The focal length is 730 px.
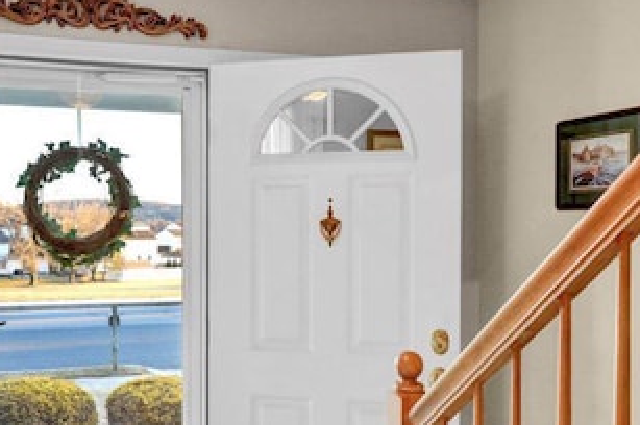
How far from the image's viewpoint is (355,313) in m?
2.72

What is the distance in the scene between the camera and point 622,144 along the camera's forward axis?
2490mm

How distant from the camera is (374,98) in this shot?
2772 mm

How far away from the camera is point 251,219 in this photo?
9.00ft

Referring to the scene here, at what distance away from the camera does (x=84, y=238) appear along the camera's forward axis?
2752 mm

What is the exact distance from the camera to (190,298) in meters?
2.91

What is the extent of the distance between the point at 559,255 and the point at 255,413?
6.27 ft

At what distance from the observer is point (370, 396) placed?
2694 millimetres

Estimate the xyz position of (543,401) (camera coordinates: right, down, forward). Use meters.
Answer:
(0.84, 0.72, 2.82)

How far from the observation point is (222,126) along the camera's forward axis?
2.78 metres

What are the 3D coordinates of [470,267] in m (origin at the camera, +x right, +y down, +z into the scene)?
(0.64, 0.25, 3.22)

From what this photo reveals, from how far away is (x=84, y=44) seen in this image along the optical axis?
8.69 feet

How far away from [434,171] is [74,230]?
4.53 ft

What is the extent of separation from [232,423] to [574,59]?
182cm

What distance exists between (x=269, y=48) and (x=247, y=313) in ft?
3.46

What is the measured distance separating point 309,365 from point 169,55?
1.29 metres

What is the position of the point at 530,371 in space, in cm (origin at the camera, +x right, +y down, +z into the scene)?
(81, 63, 290)

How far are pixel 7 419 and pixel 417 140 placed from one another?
189cm
